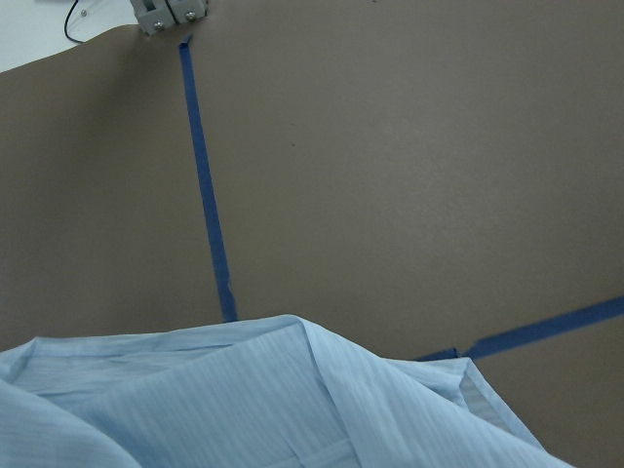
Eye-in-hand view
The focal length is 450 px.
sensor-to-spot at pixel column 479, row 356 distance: 26cm
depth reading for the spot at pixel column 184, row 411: 26cm
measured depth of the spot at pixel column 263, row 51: 41cm
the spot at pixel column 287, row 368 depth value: 27cm
